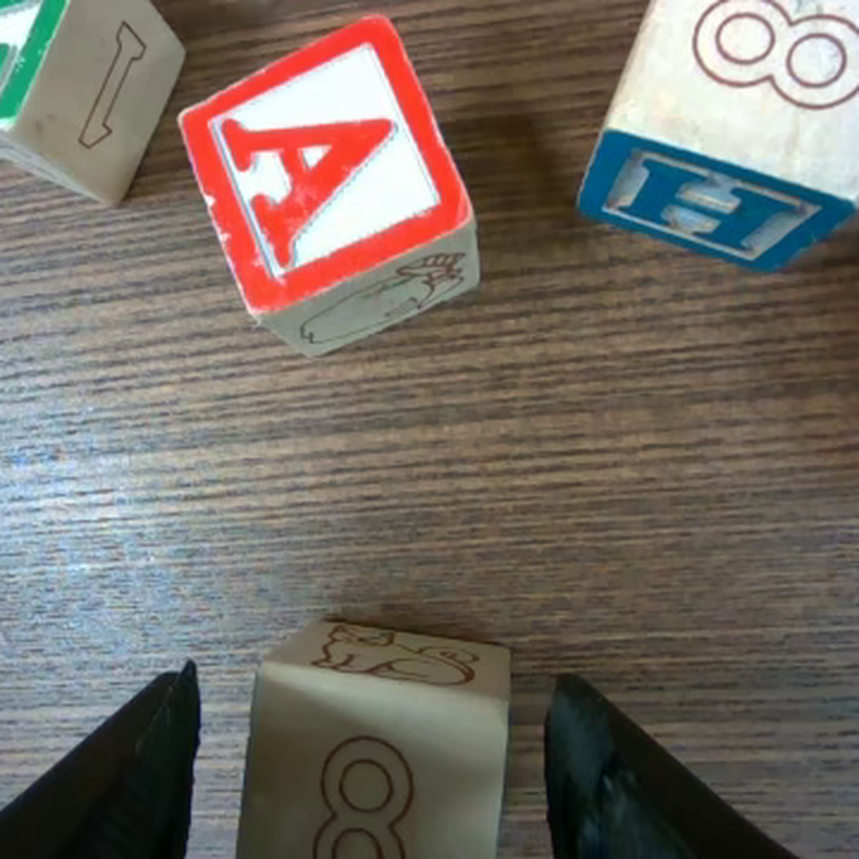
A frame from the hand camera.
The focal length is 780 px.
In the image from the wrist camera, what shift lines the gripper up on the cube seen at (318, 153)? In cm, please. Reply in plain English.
Adjust 0.7 centimeters to the left and 6.2 centimeters up.

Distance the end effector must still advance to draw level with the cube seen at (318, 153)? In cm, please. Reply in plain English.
Around 3.0 centimeters to go.

